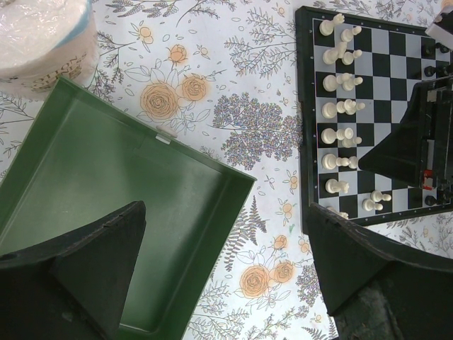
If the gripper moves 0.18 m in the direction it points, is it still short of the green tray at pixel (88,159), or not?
No.
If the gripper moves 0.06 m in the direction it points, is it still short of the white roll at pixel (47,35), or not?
Yes.
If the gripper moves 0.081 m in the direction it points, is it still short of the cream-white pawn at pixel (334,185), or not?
Yes.
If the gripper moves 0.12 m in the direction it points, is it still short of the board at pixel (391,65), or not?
Yes.
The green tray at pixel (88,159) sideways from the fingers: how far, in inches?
5.3 in left.
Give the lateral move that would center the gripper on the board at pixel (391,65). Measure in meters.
0.228 m right.
